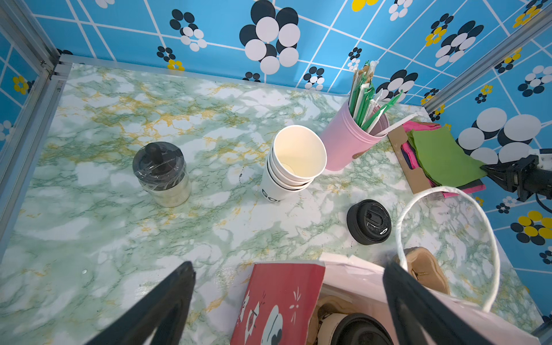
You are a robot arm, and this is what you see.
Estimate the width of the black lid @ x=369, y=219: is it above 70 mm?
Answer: yes
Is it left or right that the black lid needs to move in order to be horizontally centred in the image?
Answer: left
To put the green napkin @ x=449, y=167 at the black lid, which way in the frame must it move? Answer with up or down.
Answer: down
